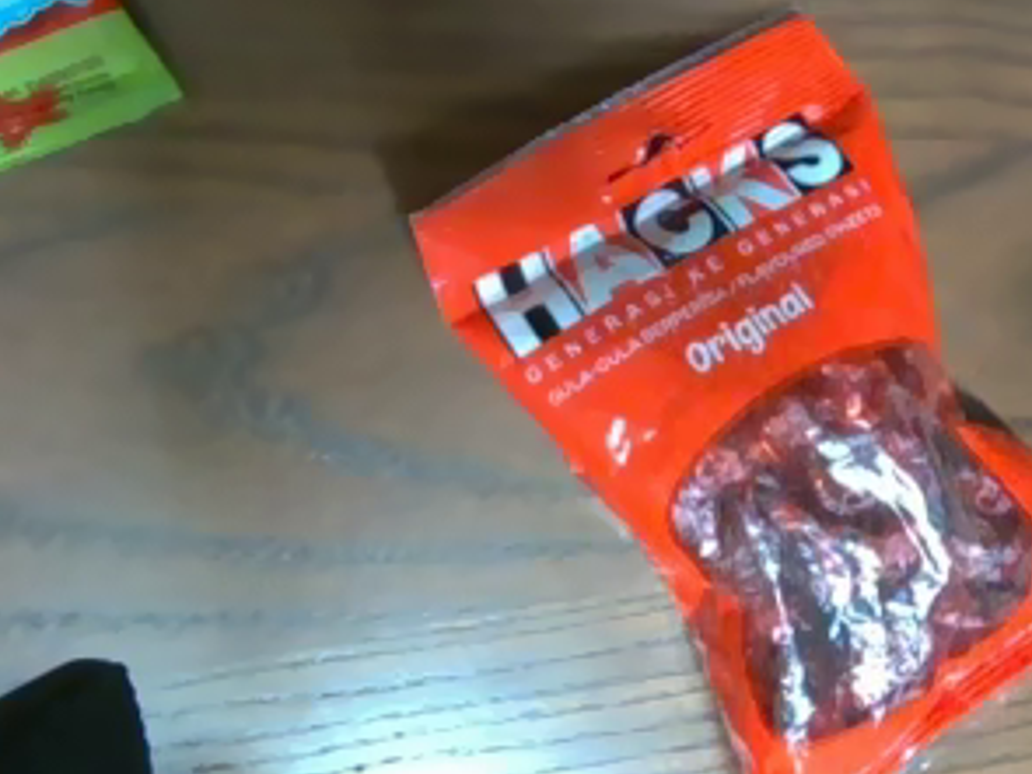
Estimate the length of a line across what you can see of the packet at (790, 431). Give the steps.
Physical size: about 15.8 cm
Endpoints: (597, 108), (960, 715)
Apparent size = sqrt((960 - 597)^2 + (715 - 108)^2) = 707 px
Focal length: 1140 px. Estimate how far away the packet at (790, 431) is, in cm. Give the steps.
Distance = focal length * physical size / apparent size = 1140 * 15.8 / 707 = 25.5 cm
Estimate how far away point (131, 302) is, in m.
0.235
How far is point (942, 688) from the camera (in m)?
0.253
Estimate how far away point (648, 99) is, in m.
0.251
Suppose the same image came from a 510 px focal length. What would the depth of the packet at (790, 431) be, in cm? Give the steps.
Distance = focal length * physical size / apparent size = 510 * 15.8 / 707 = 11.4 cm
